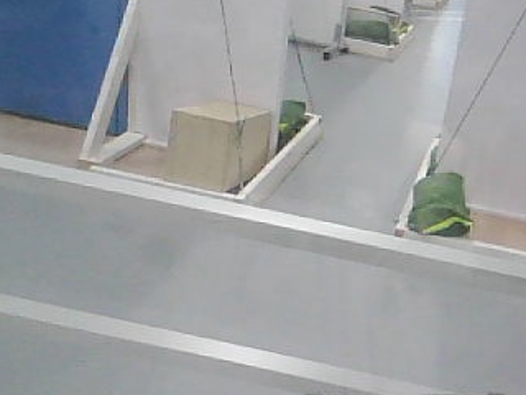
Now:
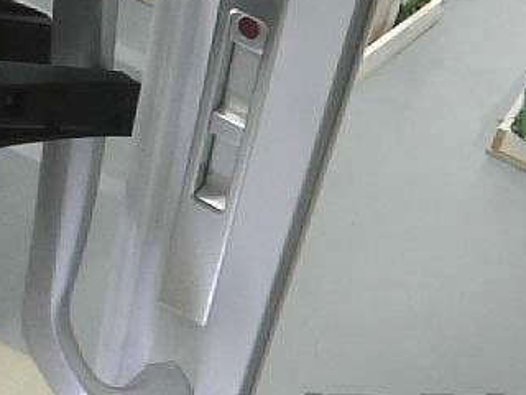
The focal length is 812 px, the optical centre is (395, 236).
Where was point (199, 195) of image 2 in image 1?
moved
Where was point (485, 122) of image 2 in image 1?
[382, 225]
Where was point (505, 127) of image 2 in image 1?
[401, 226]
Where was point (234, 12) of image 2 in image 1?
moved
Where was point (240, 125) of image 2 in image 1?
moved
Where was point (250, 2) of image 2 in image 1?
moved
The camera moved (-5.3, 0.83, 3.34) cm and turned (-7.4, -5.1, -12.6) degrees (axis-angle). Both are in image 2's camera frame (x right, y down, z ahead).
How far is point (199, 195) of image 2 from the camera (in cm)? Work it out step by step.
In image 1: it moved, so can't triangulate
Depth ≈ 35.9 cm
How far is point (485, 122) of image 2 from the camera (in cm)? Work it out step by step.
In image 1: (382, 225)
Lens distortion: small
Corrected for the turn = (382, 225) rotated by (7.4, 5.1, 12.6) degrees = (469, 125)
Disparity in x = 469 − 485 = -16 px
Pixels from centre = 469 − 395 = 74 px
Depth = (focal length × move right − pixels from centre × move ahead) / disparity = (812 × (-5.3) − 74 × 3.34) / (-16) = (-4303.6 − 247.16) / (-16) = -4550.76 / (-16) = 284.4 cm
